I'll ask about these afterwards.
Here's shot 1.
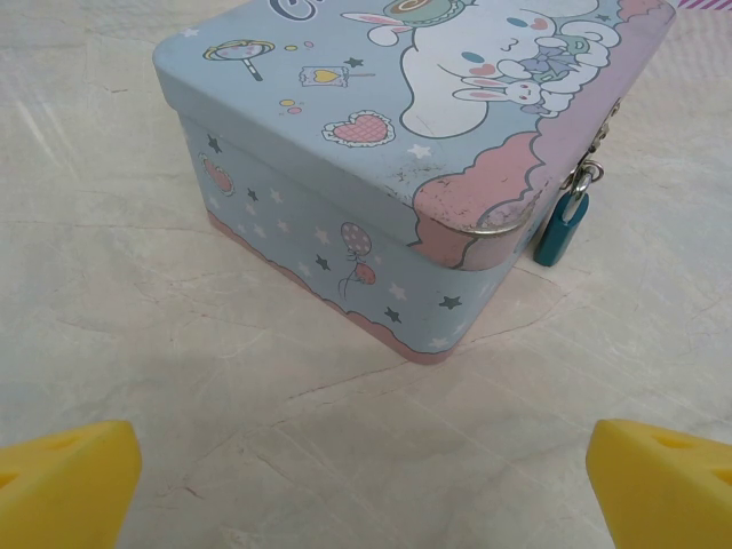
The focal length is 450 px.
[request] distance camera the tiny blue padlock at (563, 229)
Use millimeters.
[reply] 177 mm
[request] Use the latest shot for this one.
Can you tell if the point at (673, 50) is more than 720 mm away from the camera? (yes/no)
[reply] No
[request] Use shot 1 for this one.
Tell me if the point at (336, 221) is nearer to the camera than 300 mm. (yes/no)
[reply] Yes
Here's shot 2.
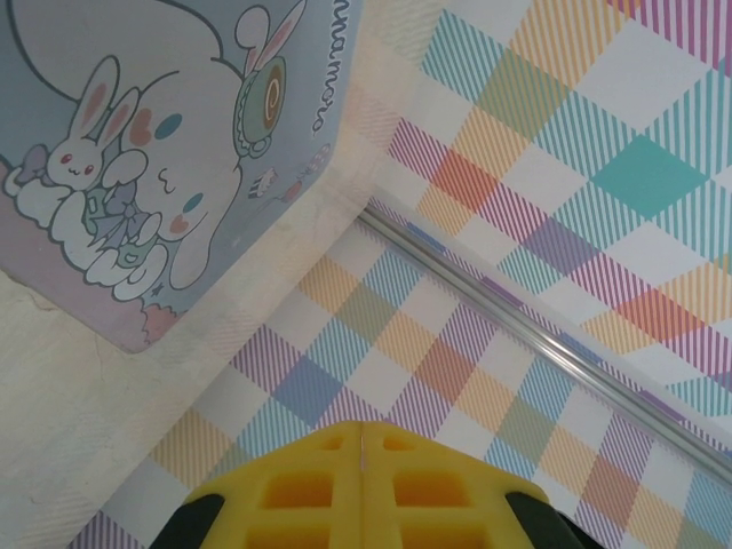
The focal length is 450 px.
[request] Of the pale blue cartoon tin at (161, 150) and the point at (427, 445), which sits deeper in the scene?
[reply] The pale blue cartoon tin at (161, 150)
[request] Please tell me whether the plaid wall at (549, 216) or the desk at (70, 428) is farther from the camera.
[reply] The plaid wall
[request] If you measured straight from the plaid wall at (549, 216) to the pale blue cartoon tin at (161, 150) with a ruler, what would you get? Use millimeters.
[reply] 631 mm
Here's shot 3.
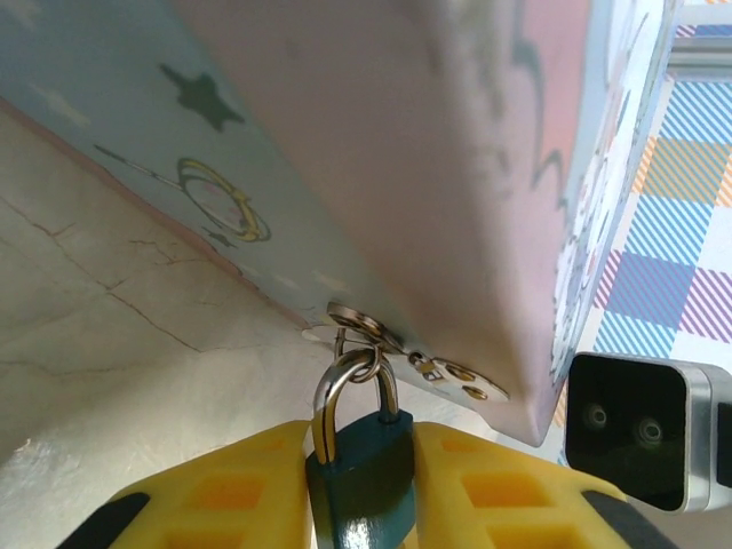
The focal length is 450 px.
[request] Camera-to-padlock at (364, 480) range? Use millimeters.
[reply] 83 mm
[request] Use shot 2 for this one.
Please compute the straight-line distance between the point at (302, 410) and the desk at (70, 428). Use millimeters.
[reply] 427 mm
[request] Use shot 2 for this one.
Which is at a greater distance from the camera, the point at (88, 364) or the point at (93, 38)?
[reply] The point at (88, 364)
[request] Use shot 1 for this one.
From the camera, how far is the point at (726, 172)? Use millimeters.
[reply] 239 mm
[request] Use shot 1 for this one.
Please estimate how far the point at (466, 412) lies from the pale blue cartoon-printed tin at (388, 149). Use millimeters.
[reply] 92 mm
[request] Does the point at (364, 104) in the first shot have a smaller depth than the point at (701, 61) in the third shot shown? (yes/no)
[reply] Yes
